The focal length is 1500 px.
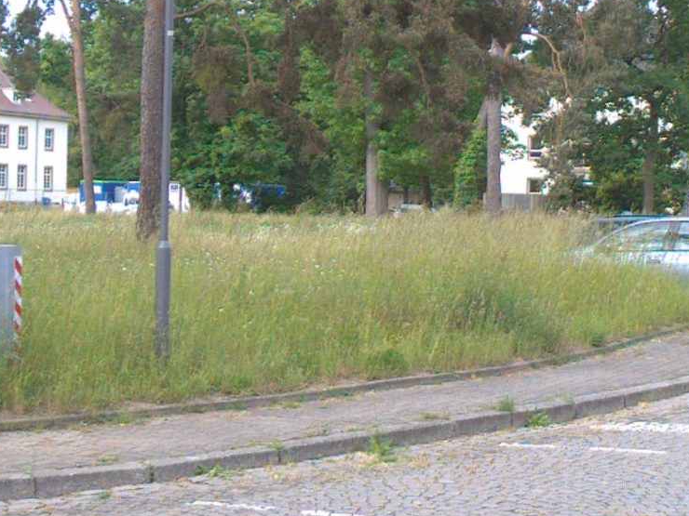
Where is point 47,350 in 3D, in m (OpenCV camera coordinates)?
(-2.10, 0.62, 10.68)

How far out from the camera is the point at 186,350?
11.3 metres

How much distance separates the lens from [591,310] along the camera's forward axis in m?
16.9

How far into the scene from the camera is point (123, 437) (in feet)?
32.4

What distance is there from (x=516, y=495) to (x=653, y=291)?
9.83m

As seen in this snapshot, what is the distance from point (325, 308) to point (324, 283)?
24cm

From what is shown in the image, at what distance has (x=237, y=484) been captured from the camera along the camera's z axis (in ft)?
29.4

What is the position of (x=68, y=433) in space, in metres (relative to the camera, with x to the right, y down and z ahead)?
(-1.81, 1.10, 9.95)

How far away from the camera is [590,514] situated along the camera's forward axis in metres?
7.88

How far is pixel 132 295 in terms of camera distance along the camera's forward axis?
13.6 meters

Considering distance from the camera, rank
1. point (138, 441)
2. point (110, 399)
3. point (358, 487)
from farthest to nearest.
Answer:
1. point (110, 399)
2. point (138, 441)
3. point (358, 487)

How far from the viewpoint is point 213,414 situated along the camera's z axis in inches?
429

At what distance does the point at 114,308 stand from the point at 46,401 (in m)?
1.76

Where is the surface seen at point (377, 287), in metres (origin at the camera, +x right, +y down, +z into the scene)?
(0.30, 0.25, 13.47)

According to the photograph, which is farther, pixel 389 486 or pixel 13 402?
pixel 13 402

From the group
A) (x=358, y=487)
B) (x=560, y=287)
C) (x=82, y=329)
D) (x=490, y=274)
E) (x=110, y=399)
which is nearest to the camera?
(x=358, y=487)

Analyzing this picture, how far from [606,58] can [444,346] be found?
61.1 metres

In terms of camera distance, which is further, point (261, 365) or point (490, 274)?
point (490, 274)

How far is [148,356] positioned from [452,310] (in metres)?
3.76

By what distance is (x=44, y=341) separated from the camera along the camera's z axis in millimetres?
10612

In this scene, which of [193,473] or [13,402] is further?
[13,402]

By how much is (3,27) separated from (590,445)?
66751 millimetres

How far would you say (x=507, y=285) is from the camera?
14855 millimetres
